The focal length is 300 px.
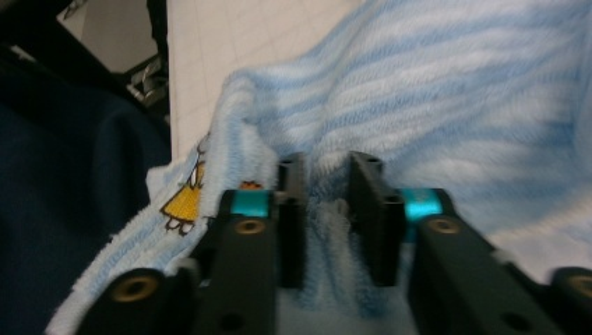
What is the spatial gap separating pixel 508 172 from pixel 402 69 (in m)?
0.05

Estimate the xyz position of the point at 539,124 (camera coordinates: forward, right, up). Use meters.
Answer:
(0.096, 0.078, 0.013)

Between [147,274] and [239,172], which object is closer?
[147,274]

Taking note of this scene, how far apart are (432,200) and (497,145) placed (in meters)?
0.04

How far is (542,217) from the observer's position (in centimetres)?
8.6

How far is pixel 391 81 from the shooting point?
11.7cm

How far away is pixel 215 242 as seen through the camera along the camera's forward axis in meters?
0.07

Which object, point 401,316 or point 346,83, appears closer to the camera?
point 401,316

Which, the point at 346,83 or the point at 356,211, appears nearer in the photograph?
the point at 356,211

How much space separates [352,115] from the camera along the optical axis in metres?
0.12

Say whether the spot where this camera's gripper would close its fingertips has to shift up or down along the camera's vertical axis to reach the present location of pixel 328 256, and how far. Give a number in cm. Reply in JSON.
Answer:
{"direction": "down", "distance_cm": 2.1}

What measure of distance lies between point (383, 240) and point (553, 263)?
1.85 inches

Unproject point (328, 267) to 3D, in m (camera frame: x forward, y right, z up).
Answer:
(0.091, 0.010, -0.030)

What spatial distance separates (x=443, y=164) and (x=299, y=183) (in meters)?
0.05

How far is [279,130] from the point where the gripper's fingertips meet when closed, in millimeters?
43

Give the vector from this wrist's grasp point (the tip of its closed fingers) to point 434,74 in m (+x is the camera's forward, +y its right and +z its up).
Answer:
(0.012, 0.049, 0.045)

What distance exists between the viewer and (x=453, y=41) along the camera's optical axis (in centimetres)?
13.2

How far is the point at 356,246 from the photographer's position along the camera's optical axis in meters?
0.09

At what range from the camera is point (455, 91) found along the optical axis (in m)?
0.12

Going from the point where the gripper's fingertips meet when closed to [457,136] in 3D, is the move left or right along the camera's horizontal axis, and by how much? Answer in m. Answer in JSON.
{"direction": "right", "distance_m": 0.044}

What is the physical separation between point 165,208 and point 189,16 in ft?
0.61

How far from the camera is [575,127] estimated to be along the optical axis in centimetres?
9.1

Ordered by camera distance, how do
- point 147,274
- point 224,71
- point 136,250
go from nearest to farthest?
point 147,274 → point 136,250 → point 224,71

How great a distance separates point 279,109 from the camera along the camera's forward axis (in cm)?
15.4

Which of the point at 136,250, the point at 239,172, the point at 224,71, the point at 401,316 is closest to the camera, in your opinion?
the point at 401,316

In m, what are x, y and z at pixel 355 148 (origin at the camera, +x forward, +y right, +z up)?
(0.107, 0.021, 0.006)
